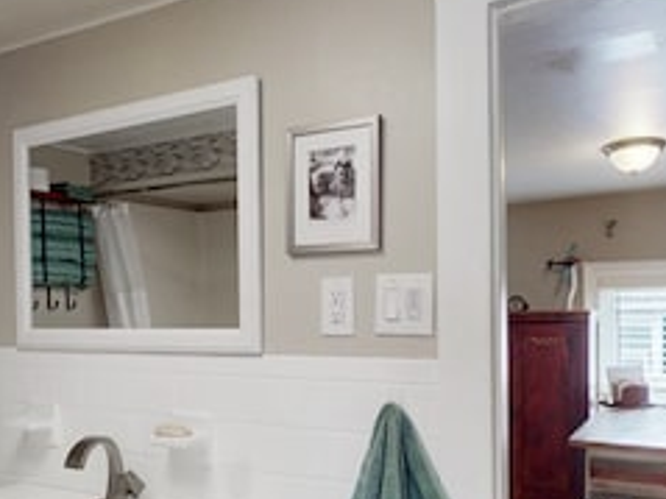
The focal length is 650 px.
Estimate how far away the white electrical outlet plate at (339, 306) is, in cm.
148.9
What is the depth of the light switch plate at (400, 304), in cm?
140.8
